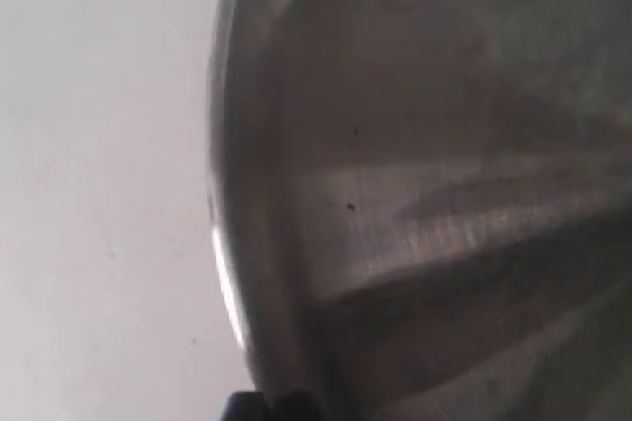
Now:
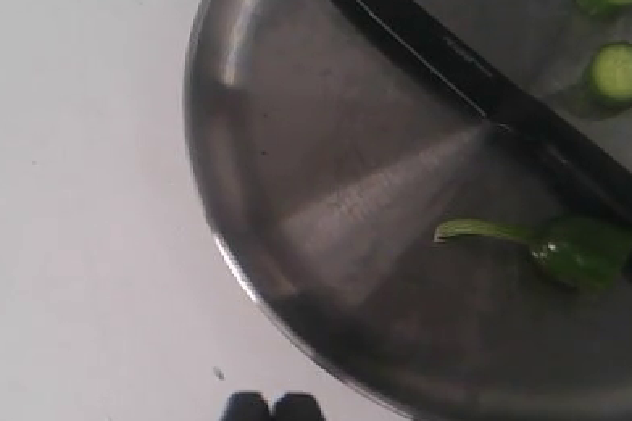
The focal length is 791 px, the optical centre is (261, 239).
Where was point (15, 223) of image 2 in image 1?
out of view
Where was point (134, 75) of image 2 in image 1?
[122, 56]
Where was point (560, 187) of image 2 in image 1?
out of view
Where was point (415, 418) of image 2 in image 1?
out of view
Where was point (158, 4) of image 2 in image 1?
out of view
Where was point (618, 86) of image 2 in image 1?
out of view
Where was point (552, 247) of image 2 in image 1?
out of view
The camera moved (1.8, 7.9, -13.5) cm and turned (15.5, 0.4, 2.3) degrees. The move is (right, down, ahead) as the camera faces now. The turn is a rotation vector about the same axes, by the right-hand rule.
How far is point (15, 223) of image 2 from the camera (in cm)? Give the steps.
Same point in image 1: out of view, so can't triangulate
Estimated depth ≈ 31.2 cm
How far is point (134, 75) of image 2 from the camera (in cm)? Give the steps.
Same point in image 1: (122, 56)
Lens distortion: small
Without the rotation = (122, 56) rotated by (-15.5, -0.4, -2.3) degrees = (117, 279)
Disparity in y = 279 − 75 = 204 px
Pixels from centre = 279 − 239 = 40 px
Depth = (focal length × move down − pixels from centre × move ahead) ÷ disparity = (791 × 7.9 − 40 × (-13.5)) ÷ 204 = (6248.9 − (-540)) ÷ 204 = 6788.9 ÷ 204 = 33.3 cm
